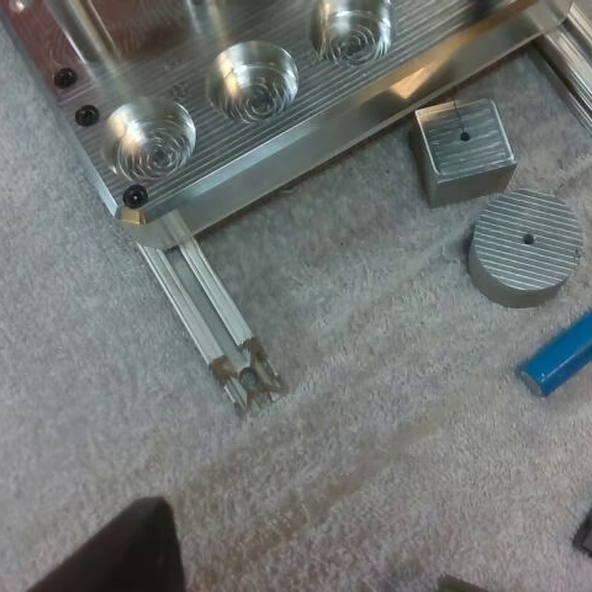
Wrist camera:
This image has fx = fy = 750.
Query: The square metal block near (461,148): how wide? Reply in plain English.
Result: The width across the square metal block near (461,148) works out to 4.5 cm.
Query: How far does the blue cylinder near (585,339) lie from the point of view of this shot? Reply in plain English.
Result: In this image, the depth of the blue cylinder near (585,339) is roughly 34.2 cm.
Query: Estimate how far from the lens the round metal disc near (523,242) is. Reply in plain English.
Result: In this image, the depth of the round metal disc near (523,242) is roughly 34.3 cm.
